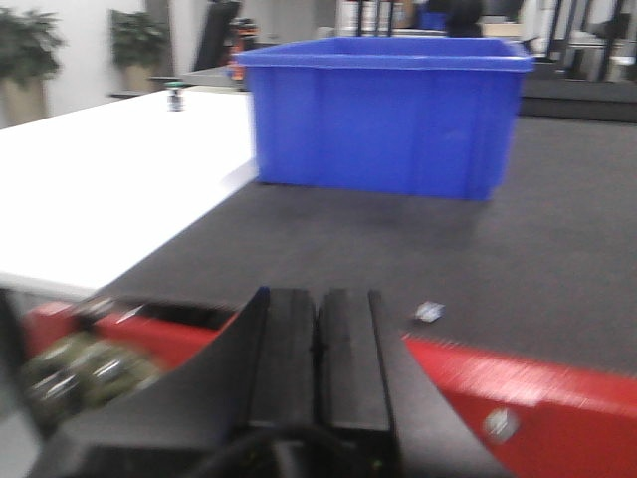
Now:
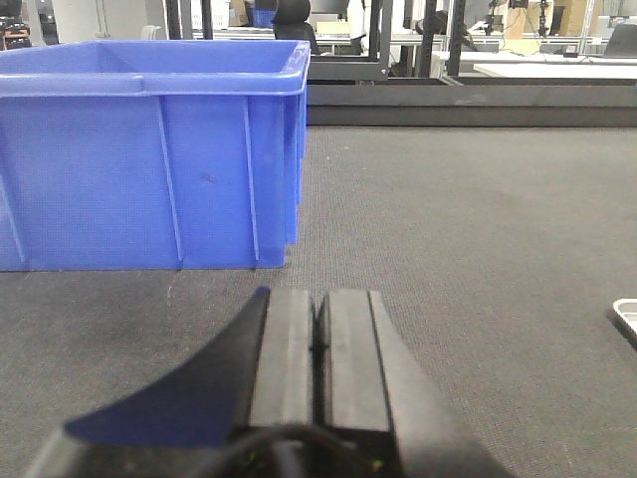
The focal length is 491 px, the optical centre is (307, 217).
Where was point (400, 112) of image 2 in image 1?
[582, 105]
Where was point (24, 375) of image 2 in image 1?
[341, 231]
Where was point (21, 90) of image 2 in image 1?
[343, 64]
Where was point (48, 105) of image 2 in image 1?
[355, 74]
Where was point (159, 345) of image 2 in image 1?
[416, 229]
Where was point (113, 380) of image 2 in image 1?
[394, 240]
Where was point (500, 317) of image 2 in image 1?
out of view
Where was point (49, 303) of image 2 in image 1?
[336, 202]
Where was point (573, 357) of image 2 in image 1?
out of view
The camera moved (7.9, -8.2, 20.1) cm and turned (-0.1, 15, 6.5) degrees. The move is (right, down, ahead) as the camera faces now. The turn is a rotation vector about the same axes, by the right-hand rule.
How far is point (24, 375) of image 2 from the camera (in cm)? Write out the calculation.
In image 1: (341, 231)
Lens distortion: small
With the camera's turn undone = (341, 231) rotated by (0.1, -15, -6.5) degrees = (213, 234)
Parallax in x = 213 - 24 = 189 px
Pixels from centre = 213 - 307 = -94 px
Depth = (focal length × move right - pixels from centre × move ahead) / parallax = (491 × 7.9 - (-94) × 20.1) / 189 = (3878.9 - (-1889.4)) / 189 = 5768.3 / 189 = 30.5 cm
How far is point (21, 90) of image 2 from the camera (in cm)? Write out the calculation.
In image 1: (343, 64)
Lens distortion: small
With the camera's turn undone = (343, 64) rotated by (0.1, -15, -6.5) degrees = (195, 64)
Parallax in x = 195 - 21 = 174 px
Pixels from centre = 195 - 307 = -112 px
Depth = (focal length × move right - pixels from centre × move ahead) / parallax = (491 × 7.9 - (-112) × 20.1) / 174 = (3878.9 - (-2251.2)) / 174 = 6130.1 / 174 = 35.2 cm
